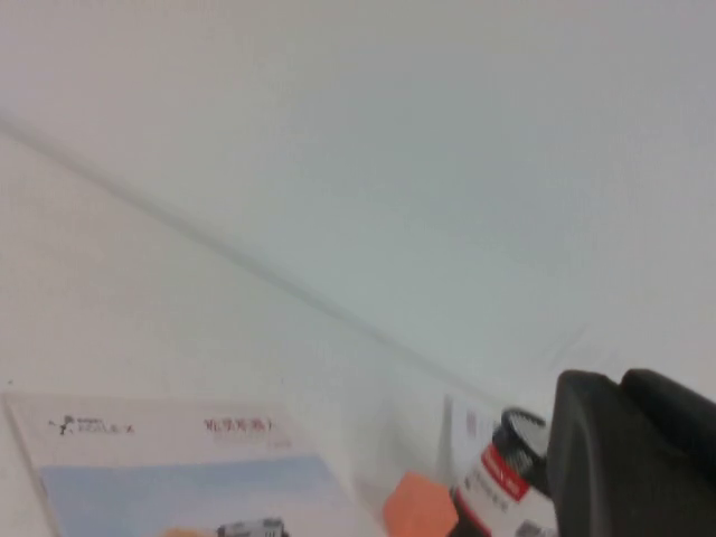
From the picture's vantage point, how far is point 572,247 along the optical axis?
755 millimetres

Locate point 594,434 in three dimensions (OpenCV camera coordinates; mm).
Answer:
(31, 20, 87)

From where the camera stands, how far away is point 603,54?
0.690 m

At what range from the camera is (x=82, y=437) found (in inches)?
16.45

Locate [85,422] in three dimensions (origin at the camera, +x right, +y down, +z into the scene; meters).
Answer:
(-0.168, 0.092, 0.432)

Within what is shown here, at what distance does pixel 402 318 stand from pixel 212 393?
0.317 metres

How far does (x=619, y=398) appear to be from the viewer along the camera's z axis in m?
0.099

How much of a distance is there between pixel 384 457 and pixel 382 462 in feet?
0.040

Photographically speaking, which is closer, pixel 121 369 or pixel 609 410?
pixel 609 410

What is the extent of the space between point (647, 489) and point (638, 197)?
723mm

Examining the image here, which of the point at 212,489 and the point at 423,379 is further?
the point at 423,379

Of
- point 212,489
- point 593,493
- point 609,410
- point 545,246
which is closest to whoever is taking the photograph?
point 593,493

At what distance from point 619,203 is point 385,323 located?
0.958ft

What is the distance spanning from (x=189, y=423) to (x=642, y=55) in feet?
1.838

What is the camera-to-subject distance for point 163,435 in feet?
1.514

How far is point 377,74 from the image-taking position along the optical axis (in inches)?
28.32

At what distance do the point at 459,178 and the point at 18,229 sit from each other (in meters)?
0.442

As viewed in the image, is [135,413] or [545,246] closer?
[135,413]

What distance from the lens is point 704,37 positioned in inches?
26.60

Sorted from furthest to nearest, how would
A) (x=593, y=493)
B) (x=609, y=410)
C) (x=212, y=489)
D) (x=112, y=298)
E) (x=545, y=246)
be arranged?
(x=545, y=246), (x=112, y=298), (x=212, y=489), (x=609, y=410), (x=593, y=493)

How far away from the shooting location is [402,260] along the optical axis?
78.3 centimetres

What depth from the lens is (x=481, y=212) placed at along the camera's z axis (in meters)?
0.753

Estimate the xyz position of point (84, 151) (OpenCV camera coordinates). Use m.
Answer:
(-0.302, -0.143, 0.773)
